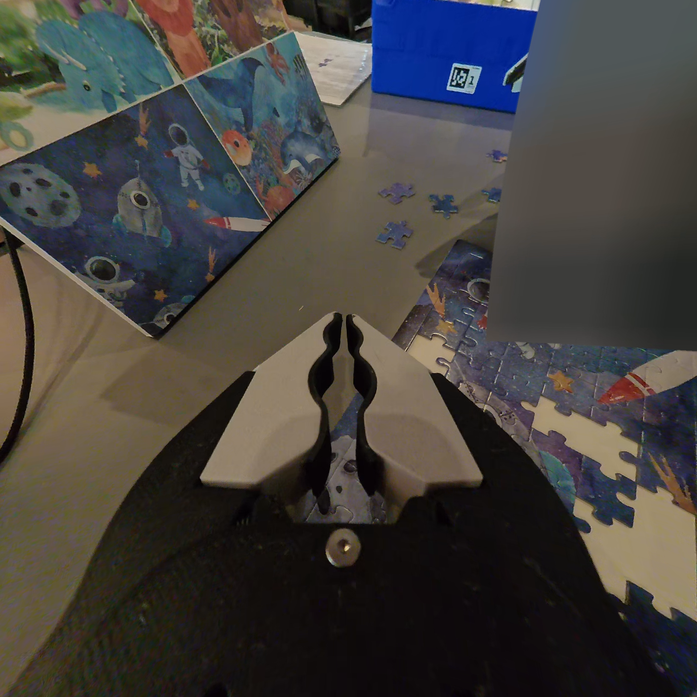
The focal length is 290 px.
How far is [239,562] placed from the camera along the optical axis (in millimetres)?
48

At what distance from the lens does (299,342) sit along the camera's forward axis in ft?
0.368

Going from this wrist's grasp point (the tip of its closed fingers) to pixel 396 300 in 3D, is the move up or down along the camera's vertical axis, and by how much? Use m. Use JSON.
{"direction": "up", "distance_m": 0.025}

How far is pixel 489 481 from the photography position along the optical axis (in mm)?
65

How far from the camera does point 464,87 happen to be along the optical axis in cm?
42.4

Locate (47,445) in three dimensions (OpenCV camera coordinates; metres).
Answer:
(-0.175, 0.057, 0.170)

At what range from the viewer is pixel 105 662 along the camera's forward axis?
1.52 inches

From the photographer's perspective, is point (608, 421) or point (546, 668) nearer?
point (546, 668)

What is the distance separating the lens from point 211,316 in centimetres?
22.2

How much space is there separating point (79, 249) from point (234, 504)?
19.4 cm

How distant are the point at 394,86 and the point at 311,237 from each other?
352mm

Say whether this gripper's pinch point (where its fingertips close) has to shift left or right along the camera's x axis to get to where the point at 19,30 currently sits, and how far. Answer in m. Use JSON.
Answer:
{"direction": "left", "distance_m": 0.165}

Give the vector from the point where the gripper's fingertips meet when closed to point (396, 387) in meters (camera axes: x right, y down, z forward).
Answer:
(0.015, 0.027, -0.062)

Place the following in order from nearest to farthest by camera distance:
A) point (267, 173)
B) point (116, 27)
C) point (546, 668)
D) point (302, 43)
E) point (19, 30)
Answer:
point (546, 668), point (19, 30), point (116, 27), point (267, 173), point (302, 43)

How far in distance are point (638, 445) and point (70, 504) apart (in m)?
0.332

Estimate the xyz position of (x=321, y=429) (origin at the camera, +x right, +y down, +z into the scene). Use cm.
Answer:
(-0.7, 2.1, 7.7)

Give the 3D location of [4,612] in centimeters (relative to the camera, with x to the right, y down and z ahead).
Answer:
(-15.6, 12.0, 13.2)

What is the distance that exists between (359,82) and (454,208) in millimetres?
327

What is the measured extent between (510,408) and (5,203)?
30.5cm

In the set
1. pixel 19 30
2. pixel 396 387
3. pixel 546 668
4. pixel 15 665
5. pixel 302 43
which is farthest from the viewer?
pixel 302 43

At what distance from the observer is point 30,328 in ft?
0.620

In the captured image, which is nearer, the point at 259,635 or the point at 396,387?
the point at 259,635

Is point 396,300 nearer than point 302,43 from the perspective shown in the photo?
Yes

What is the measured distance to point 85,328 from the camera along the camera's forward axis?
213 mm

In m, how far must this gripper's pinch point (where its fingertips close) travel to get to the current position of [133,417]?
0.147

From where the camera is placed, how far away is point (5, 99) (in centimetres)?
14.5
